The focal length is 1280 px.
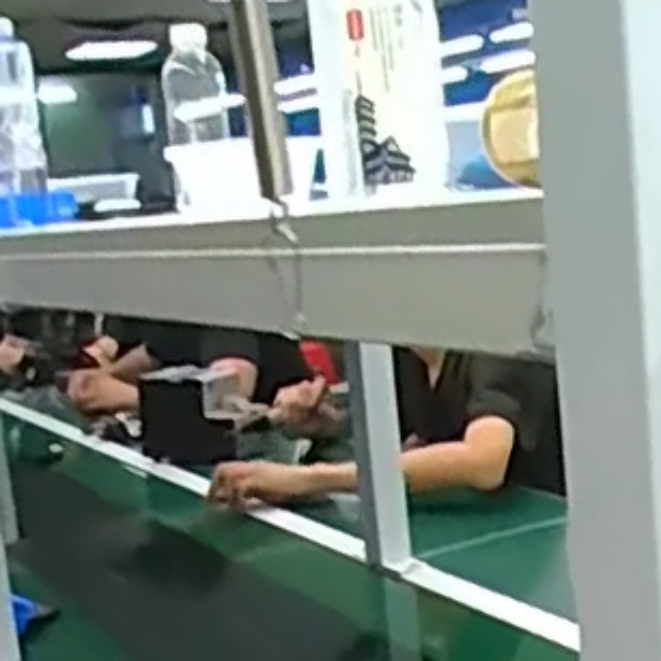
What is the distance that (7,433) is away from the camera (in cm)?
279.5

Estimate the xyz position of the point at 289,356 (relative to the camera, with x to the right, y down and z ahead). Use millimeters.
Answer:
(-81, 53, 2596)

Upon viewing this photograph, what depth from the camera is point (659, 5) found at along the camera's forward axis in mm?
315

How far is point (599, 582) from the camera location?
1.160 ft

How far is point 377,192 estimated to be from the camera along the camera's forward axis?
0.80 meters

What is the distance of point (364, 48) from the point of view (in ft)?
2.56

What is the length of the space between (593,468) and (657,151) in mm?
90

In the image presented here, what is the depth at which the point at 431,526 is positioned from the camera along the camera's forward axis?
1.46 m

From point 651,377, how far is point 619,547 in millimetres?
52

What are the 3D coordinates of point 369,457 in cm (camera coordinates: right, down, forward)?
(4.3, 13.9, 140.0)

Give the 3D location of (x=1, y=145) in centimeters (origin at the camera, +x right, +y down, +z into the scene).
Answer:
(-36.0, -20.3, 145.2)

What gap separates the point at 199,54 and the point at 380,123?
2.403ft

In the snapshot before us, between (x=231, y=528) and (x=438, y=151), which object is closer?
(x=438, y=151)

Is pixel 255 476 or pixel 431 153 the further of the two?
pixel 255 476

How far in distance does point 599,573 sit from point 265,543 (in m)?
1.46

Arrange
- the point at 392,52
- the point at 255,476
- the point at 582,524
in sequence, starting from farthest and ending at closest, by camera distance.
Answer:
the point at 255,476
the point at 392,52
the point at 582,524

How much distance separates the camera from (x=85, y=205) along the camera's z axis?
1.69 meters

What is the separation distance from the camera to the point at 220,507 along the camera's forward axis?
1.69 metres

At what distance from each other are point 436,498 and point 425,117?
740 millimetres

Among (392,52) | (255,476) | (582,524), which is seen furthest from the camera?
(255,476)

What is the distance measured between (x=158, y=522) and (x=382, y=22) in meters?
1.30

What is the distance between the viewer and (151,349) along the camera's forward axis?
9.097 ft
